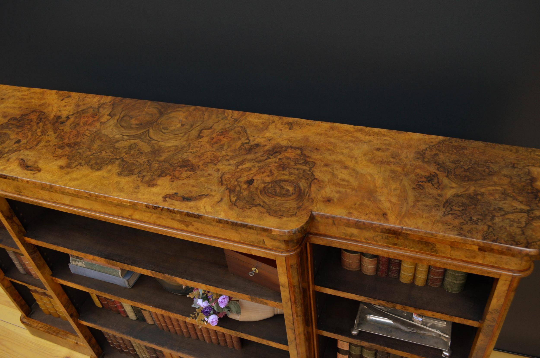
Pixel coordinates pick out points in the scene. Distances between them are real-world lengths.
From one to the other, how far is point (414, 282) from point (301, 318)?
393 mm

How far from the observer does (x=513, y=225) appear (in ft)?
3.50

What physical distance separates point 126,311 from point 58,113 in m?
1.01

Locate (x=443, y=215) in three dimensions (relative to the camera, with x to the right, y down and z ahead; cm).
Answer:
(45, 9, 112)

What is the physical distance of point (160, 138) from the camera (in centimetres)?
152

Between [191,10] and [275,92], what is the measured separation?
18.0 inches

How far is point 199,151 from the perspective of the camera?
4.71ft

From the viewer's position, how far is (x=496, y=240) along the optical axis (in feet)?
3.40

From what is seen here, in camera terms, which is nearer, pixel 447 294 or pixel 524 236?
pixel 524 236

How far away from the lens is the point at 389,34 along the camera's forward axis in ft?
4.70

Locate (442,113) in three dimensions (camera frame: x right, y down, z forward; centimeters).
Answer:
(62, -23, 153)

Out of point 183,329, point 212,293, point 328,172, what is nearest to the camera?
point 328,172

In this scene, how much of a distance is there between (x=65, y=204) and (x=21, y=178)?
0.52 ft

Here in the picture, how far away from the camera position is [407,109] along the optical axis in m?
1.56

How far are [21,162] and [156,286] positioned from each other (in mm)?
777

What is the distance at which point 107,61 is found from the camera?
1984 millimetres

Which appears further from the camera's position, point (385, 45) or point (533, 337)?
point (533, 337)

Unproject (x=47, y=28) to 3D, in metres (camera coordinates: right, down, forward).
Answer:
(-1.06, -0.71, 2.03)

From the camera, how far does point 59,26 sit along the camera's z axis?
1988mm

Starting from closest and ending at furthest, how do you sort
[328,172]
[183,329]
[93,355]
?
[328,172] < [183,329] < [93,355]

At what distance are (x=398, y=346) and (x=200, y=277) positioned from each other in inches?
29.5

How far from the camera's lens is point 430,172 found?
4.08 ft

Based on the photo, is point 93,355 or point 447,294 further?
point 93,355
